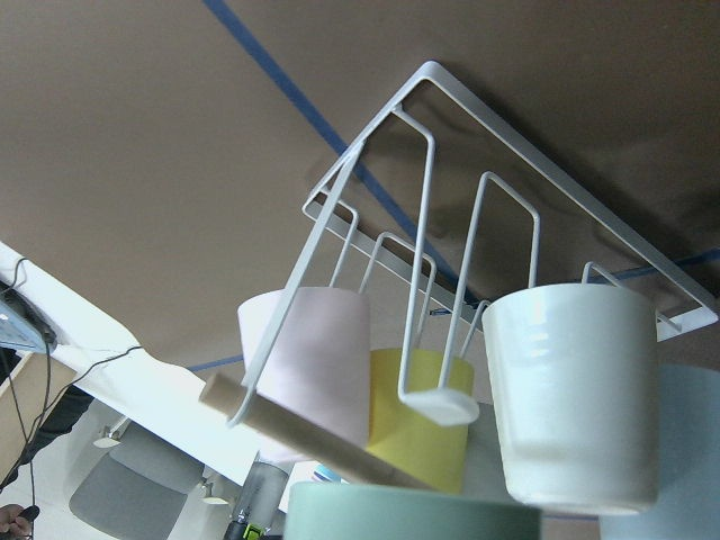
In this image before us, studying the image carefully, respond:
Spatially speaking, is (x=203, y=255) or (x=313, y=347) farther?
(x=203, y=255)

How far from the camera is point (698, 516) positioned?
0.689 ft

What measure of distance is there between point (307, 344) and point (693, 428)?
0.581ft

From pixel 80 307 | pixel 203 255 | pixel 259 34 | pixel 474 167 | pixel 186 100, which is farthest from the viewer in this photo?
pixel 80 307

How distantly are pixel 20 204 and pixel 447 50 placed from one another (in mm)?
396

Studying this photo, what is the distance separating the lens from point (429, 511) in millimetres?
118

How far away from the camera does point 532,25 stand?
0.742 feet

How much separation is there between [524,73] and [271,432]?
0.638 ft

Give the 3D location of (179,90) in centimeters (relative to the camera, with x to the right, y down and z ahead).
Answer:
(-10.7, -10.7, 30.8)

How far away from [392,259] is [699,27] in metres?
0.210

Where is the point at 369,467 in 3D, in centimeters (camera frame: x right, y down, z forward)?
(0.4, 7.8, 21.1)

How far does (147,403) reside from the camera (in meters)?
1.126

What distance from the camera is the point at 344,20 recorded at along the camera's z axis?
248 millimetres

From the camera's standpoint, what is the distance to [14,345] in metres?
1.000

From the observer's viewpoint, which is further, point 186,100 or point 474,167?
point 186,100

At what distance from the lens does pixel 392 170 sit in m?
0.310

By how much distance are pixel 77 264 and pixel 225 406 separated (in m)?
0.390

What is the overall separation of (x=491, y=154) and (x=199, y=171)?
195 mm

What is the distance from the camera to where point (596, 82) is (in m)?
0.237

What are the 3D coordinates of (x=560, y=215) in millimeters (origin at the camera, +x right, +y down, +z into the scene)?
(115, -33, 300)

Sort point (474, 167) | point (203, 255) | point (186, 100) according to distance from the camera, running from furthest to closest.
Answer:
point (203, 255), point (186, 100), point (474, 167)

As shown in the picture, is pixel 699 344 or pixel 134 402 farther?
pixel 134 402

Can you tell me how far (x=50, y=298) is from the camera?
855mm
